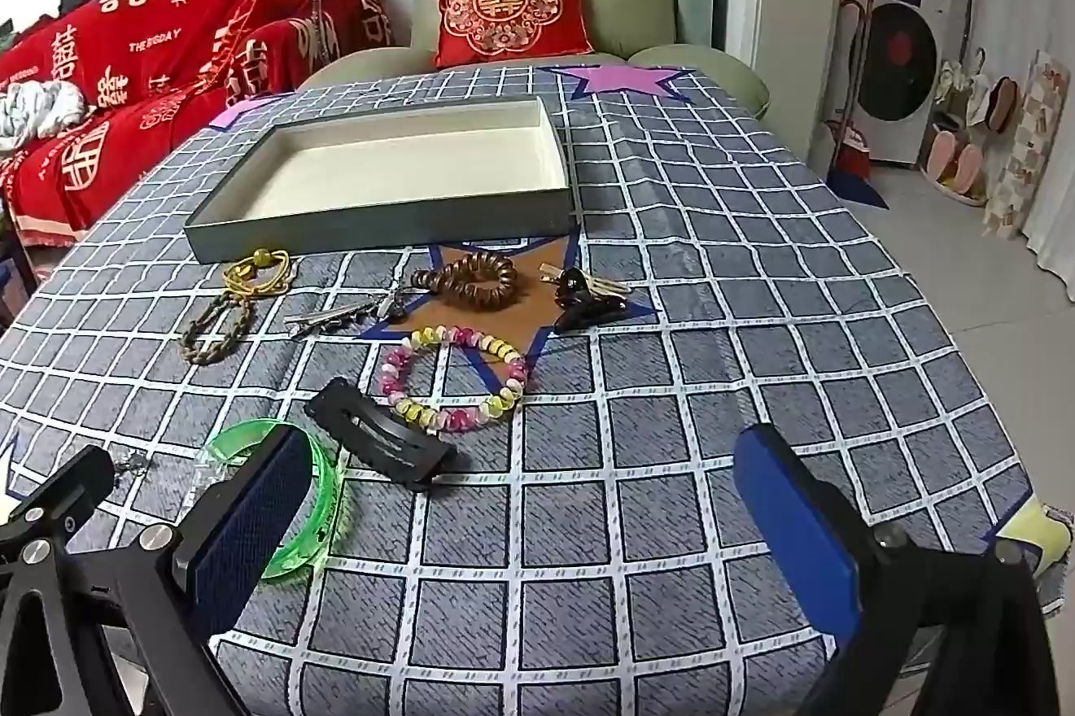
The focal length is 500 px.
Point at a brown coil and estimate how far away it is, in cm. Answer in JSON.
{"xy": [459, 280], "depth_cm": 30.2}
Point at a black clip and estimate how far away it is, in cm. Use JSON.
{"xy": [409, 456], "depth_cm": 20.4}
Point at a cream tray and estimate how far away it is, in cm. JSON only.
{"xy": [468, 170], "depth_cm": 42.4}
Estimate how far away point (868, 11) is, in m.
1.145
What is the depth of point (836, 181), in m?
1.495
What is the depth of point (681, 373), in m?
0.242
